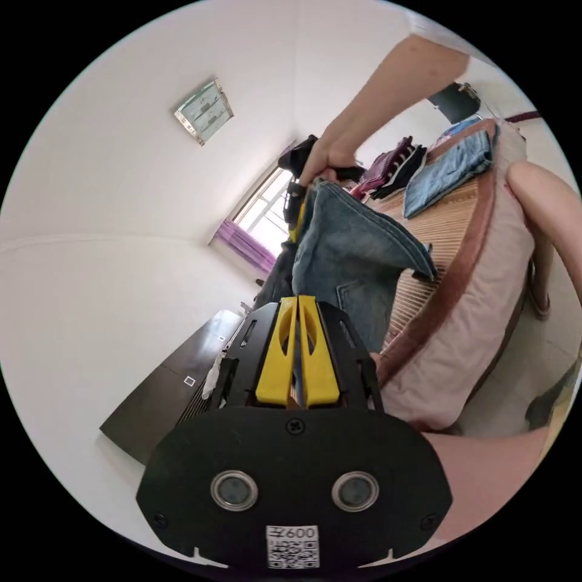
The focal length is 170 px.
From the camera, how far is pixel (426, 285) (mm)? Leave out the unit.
482
